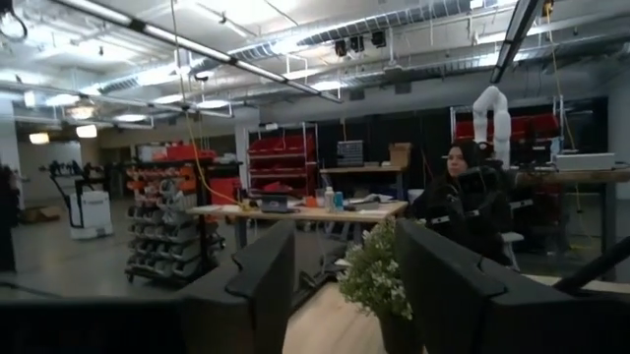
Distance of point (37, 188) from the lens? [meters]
5.274
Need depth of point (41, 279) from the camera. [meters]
3.543
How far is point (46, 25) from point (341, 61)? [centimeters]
397.8
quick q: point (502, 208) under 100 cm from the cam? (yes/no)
Yes.
